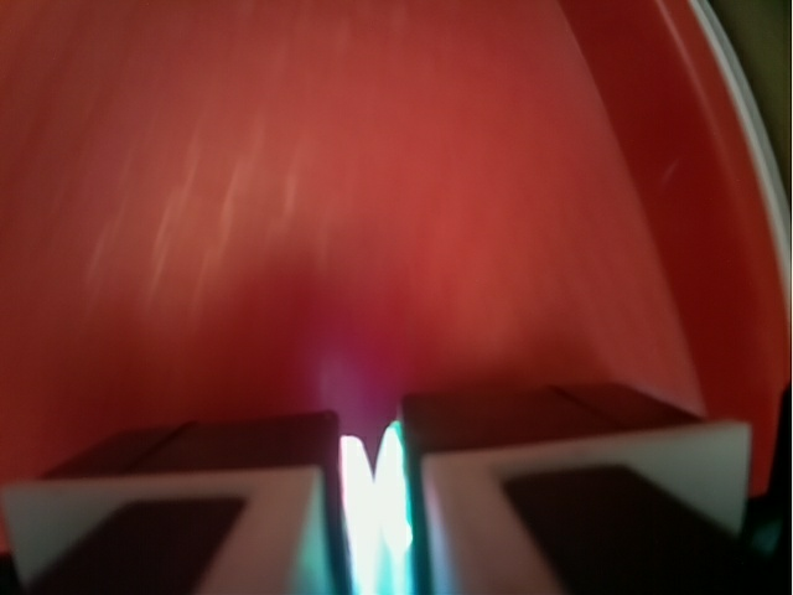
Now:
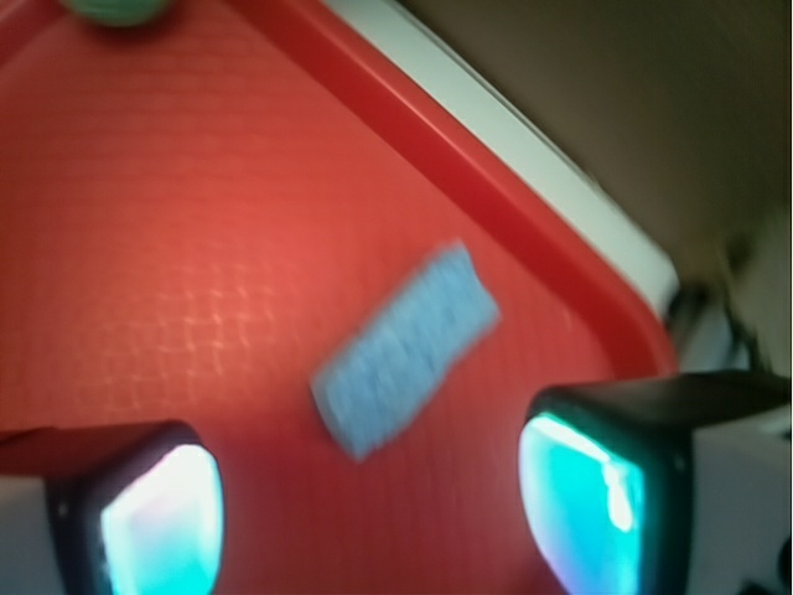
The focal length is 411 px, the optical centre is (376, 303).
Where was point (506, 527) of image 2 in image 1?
out of view
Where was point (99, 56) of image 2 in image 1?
out of view
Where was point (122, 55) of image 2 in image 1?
out of view
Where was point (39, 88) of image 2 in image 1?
out of view
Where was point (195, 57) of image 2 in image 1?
out of view
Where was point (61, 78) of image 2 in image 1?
out of view
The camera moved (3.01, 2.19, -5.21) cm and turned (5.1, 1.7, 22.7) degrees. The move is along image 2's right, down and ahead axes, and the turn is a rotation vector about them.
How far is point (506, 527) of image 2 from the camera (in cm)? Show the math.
In image 1: out of view, so can't triangulate
Depth ≈ 14.2 cm
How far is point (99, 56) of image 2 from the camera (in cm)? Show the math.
In image 1: out of view, so can't triangulate
Depth ≈ 13.0 cm
